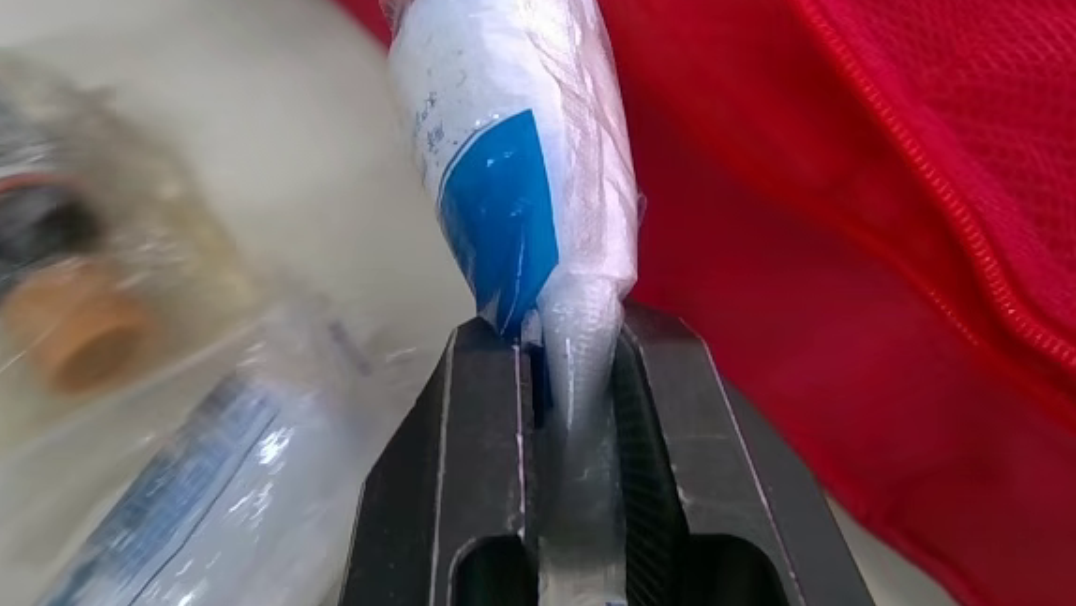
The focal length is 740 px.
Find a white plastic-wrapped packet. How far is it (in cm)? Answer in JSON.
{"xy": [499, 57], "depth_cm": 9.2}
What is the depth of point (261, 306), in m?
0.13
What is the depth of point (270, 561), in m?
0.10
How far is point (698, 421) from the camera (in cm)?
6.4
